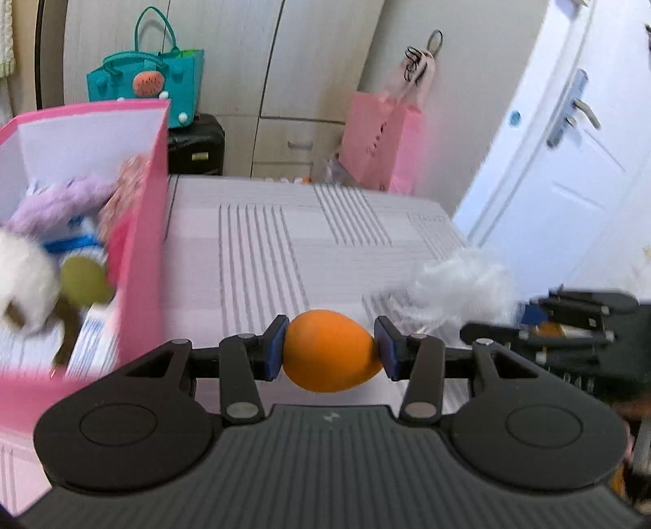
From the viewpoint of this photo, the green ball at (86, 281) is 6.7 in away.
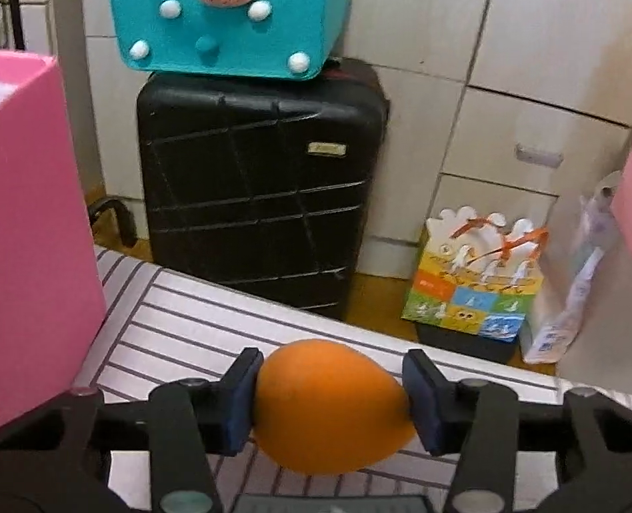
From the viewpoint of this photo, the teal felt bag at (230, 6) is 21.8 in away.
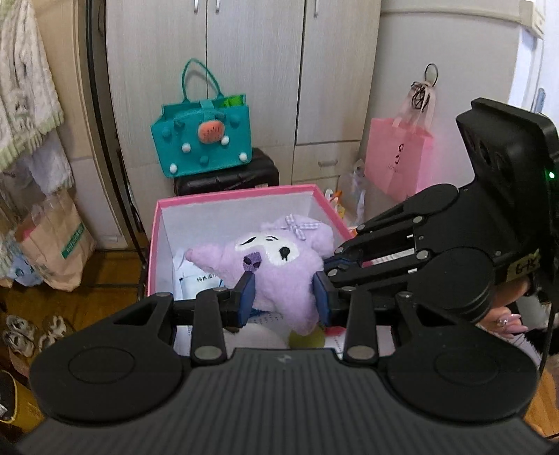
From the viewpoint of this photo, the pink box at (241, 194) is 12.5 in away.
